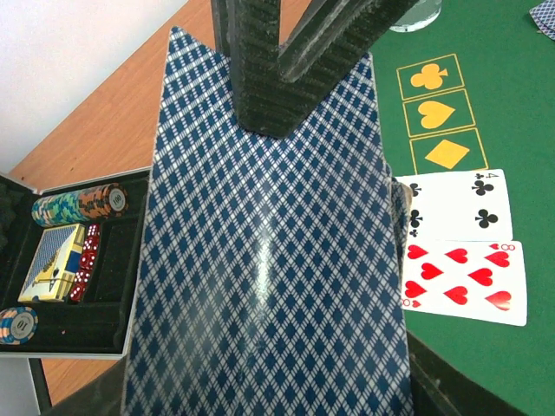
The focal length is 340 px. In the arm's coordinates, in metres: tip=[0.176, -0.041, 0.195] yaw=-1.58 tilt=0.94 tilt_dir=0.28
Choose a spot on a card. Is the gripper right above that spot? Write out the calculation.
Card: at (465, 279)
Going straight down, the gripper lands at: (279, 333)
Gap right in the picture ≈ 0.075 m
Gap up in the picture ≈ 0.052 m
Picture right, in the arm's axes = (cos(yaw), sin(yaw)) = (cos(-1.58), sin(-1.58)) = (-0.009, -1.000)
Picture up, in the arm's axes = (-sin(yaw), cos(yaw)) = (1.000, -0.009)
Move = gap right · picture right + gap up · picture up = 0.075 · (-0.009, -1.000) + 0.052 · (1.000, -0.009) = (0.051, -0.075) m
Target = tip + move = (0.176, -0.041) + (0.051, -0.075) = (0.227, -0.116) m
Length of the move = √(0.051² + (-0.075)²) = 0.091 m
Lined up (within 0.02 m)? 0.091 ≥ 0.02, so no
